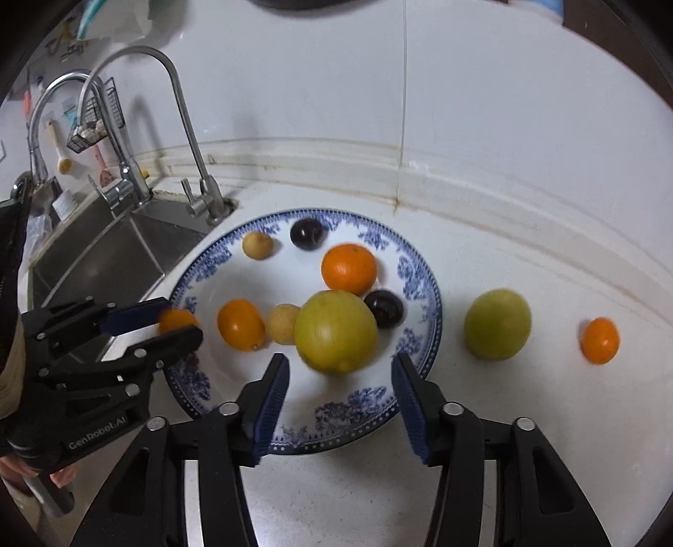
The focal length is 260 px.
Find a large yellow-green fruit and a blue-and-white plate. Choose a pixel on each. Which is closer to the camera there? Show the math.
Large yellow-green fruit: at (335, 330), depth ~ 13.1 cm
Blue-and-white plate: at (420, 277), depth ~ 19.2 cm
Compare the depths: 13.1 < 19.2
Closer to the camera: large yellow-green fruit
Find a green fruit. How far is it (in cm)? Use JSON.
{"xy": [496, 324], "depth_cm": 13.6}
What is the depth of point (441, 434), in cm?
6.4
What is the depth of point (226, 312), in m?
0.160
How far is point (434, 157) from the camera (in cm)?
23.2
